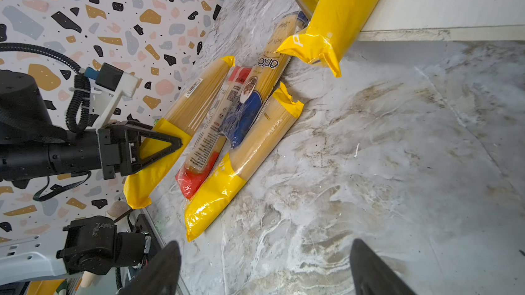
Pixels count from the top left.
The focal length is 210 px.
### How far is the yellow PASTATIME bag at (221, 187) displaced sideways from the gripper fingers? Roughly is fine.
3 inches to the left

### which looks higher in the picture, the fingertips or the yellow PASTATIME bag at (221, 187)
the yellow PASTATIME bag at (221, 187)

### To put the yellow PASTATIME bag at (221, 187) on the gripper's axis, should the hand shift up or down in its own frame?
down

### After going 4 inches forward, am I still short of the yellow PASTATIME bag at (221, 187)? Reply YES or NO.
YES

